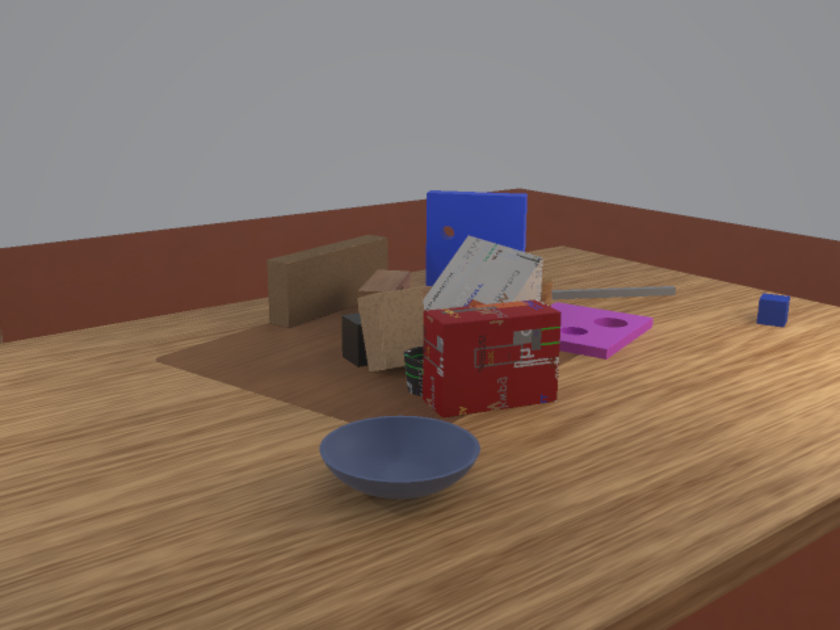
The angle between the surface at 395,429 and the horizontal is 55 degrees.
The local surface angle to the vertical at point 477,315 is 88 degrees.
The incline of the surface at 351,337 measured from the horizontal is 90 degrees.
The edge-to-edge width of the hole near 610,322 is 39 millimeters.
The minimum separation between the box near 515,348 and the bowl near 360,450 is 68 millimeters.
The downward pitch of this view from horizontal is 16 degrees.
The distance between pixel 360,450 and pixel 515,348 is 180 millimeters.
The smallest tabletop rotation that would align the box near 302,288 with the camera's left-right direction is 55 degrees.
